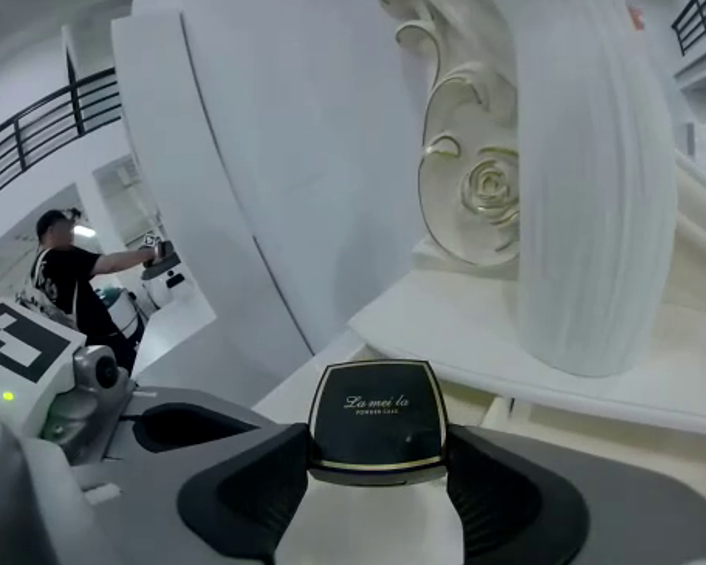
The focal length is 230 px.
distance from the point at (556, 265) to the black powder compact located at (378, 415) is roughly 120 millimeters
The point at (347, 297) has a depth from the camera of 547 millimeters.
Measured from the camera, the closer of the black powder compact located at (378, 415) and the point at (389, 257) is the black powder compact located at (378, 415).
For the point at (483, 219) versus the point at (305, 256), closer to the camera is the point at (483, 219).
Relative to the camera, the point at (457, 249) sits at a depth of 237 millimeters.
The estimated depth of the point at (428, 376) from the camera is 113 millimeters.
